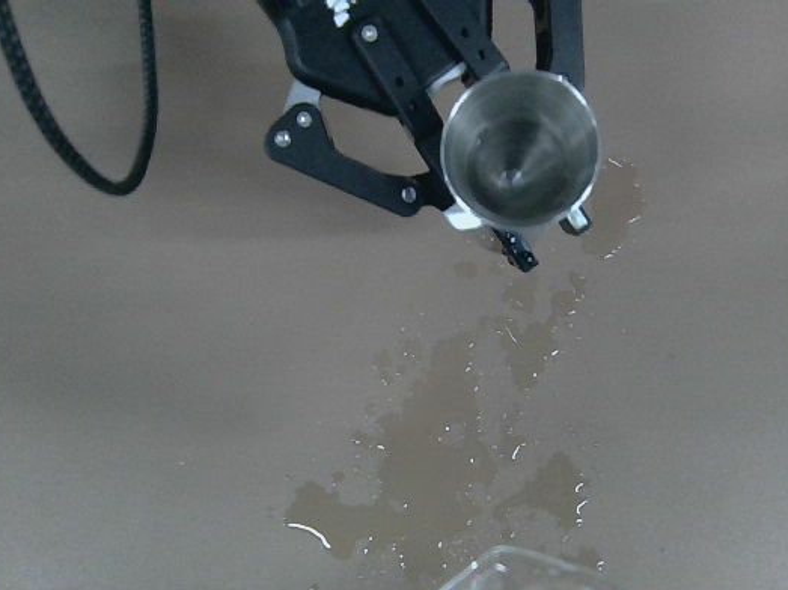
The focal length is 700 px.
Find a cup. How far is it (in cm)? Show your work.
Position in the image: (519, 142)
Edges: (520, 71), (520, 231)
Size in the image = 231 - 71 = 160 px
Real size: about 4.7 cm
Distance = focal length * real size / size in the image = 700 * 4.7 / 160 = 20.6 cm
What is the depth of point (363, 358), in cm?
41.9
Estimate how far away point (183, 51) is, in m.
0.438
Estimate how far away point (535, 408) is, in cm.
41.5
